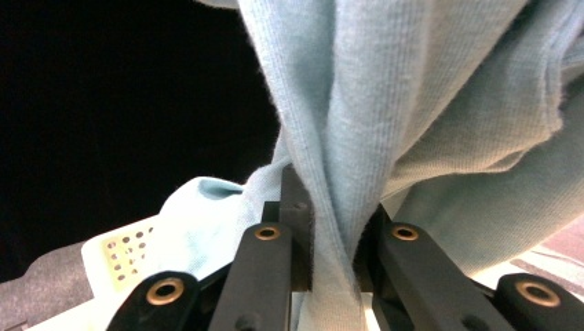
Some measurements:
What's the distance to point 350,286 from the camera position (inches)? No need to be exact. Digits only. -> 3
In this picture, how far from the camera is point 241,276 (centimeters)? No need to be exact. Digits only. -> 6
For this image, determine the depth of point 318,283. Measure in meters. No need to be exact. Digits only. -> 0.08
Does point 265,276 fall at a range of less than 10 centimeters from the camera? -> Yes.
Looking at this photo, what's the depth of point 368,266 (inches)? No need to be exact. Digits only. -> 3
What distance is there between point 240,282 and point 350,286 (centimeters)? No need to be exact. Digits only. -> 3
